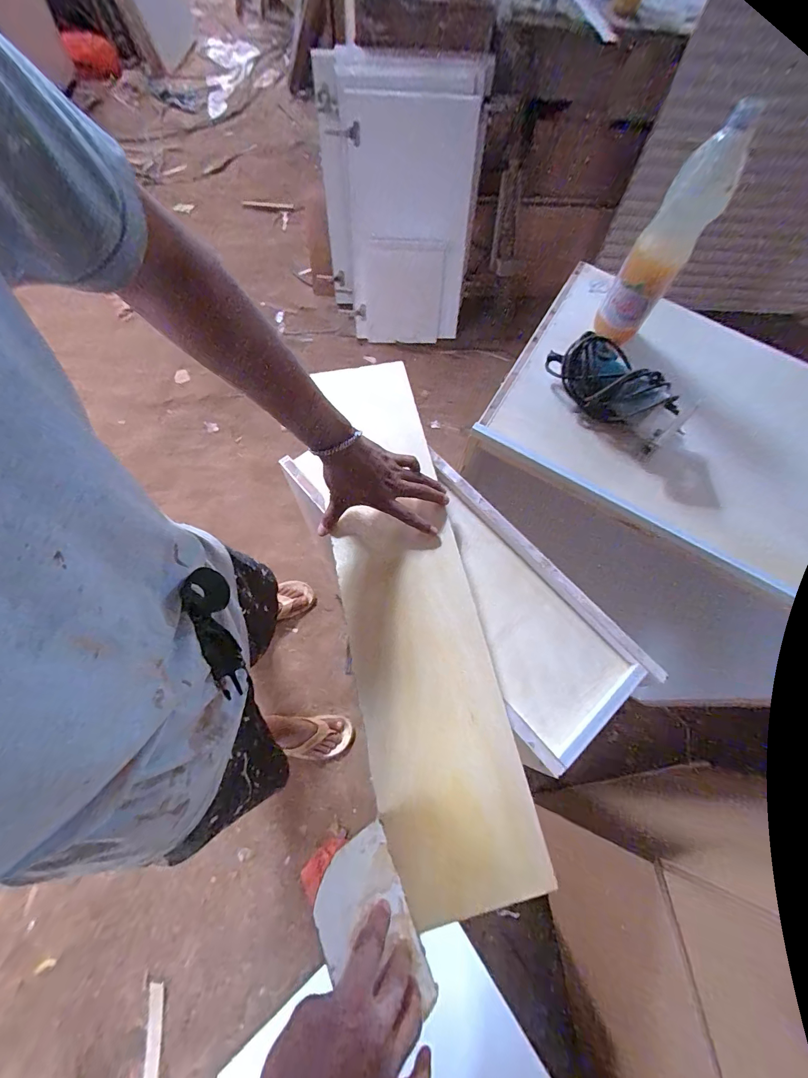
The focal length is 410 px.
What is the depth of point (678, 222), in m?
0.561
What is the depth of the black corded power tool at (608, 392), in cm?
67.4
